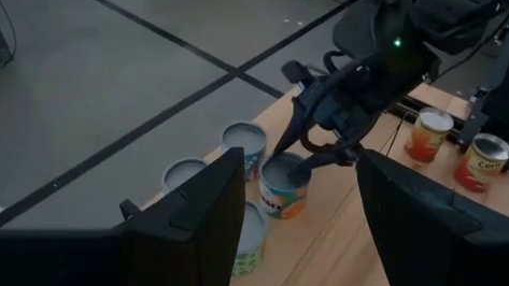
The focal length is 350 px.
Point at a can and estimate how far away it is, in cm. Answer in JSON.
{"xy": [488, 154], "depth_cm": 66.8}
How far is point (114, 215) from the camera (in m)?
1.54
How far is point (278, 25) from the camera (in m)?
3.08
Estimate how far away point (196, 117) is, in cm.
208.3
